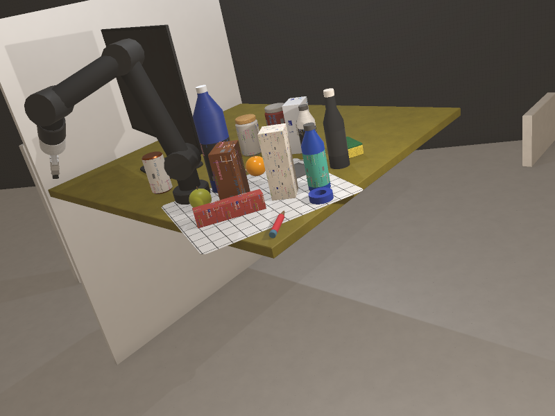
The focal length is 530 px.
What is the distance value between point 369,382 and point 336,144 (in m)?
0.906

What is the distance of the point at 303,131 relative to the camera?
164.7 cm

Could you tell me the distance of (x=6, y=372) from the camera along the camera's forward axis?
7.768 ft

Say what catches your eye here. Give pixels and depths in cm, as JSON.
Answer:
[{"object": "can", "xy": [157, 172], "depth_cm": 162.8}, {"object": "bottle", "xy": [314, 159], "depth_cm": 139.2}, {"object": "box", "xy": [228, 169], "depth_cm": 138.7}]

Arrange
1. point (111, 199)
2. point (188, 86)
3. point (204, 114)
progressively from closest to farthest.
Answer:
point (204, 114) < point (111, 199) < point (188, 86)

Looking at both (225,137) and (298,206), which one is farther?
(225,137)

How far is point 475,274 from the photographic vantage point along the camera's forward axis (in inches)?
92.41

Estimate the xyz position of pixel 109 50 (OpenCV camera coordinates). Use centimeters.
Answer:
(-43.9, -41.2, 137.4)

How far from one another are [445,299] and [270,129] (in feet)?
4.162

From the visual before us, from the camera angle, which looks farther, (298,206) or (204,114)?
(204,114)

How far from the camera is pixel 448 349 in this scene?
77.44 inches

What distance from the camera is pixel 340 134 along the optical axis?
151.5 cm

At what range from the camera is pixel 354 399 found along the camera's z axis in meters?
1.835

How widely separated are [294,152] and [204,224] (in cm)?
50.7

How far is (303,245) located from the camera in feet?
9.471

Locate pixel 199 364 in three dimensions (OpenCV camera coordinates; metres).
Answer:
(-0.321, 0.643, 2.163)

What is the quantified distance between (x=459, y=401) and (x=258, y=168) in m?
1.018

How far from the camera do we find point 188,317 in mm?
2484
